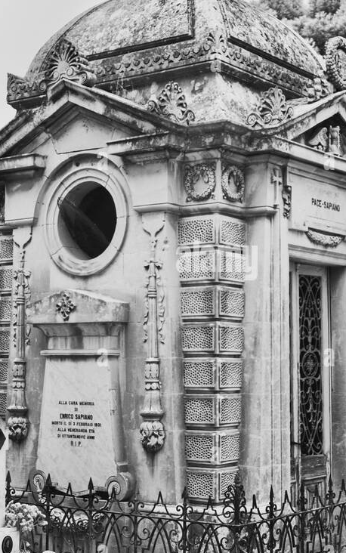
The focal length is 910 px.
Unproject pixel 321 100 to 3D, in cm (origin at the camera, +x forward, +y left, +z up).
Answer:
(997, -164, 195)

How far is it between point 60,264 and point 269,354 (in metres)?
2.52

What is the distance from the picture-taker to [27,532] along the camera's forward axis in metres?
8.36

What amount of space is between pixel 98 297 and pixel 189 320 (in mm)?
1019

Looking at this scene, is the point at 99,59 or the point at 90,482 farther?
the point at 99,59

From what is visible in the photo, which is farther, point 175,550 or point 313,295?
point 313,295

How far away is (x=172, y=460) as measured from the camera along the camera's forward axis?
8819mm

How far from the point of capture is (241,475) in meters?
8.94

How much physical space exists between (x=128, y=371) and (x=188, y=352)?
69cm

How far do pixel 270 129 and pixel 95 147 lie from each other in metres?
1.89

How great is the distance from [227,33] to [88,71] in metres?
1.55

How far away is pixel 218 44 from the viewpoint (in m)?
9.50

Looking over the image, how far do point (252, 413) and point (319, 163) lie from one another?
2.86 meters

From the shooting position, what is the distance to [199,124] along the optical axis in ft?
29.1

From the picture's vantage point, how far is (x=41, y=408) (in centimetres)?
978

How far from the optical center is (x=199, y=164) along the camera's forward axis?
9.11m

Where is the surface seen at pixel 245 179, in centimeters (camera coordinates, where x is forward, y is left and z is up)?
(935, -75, 100)

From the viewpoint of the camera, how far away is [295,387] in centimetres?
977

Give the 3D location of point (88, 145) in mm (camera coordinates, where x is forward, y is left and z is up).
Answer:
(9751, 903, 1397)

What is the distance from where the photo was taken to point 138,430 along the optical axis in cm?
907

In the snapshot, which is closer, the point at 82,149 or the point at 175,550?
the point at 175,550
